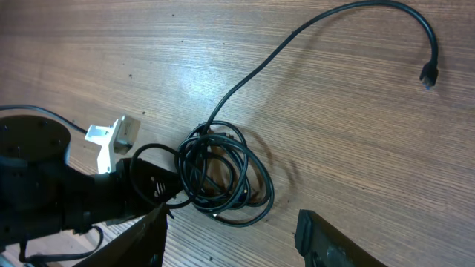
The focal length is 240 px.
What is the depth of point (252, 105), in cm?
33.6
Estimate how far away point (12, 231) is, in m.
0.208
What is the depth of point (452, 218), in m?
0.240
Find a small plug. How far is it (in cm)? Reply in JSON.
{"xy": [429, 73], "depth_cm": 25.3}
